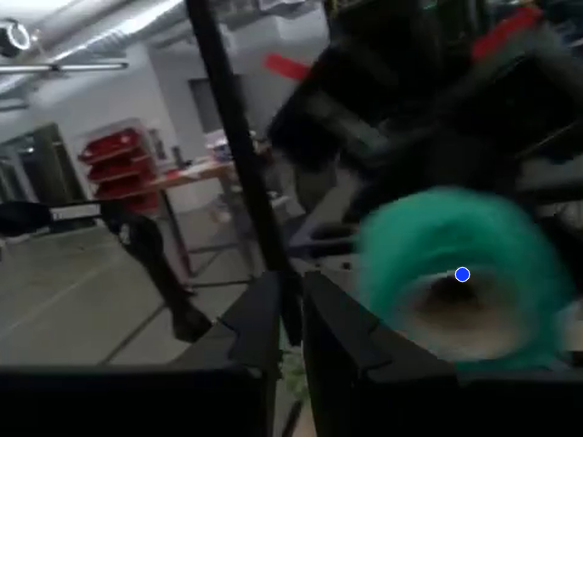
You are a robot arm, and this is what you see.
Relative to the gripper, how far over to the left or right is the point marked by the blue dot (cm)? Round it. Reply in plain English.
Roughly 5 cm to the right for the point marked by the blue dot.

